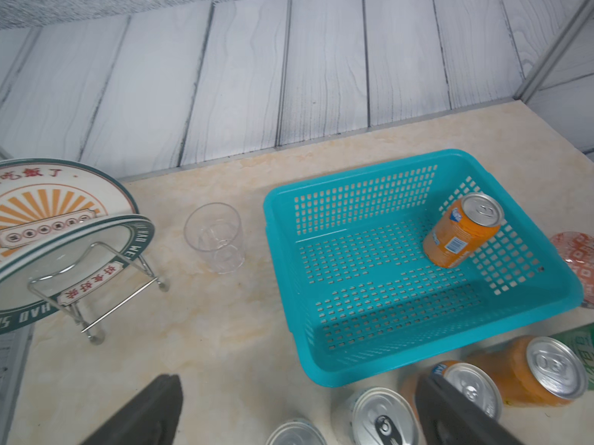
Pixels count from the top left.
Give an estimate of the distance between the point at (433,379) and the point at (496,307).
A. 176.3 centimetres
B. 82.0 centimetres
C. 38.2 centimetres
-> C
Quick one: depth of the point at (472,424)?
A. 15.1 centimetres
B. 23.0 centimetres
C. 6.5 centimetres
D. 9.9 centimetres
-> C
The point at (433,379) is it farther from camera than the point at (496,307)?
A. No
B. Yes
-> A
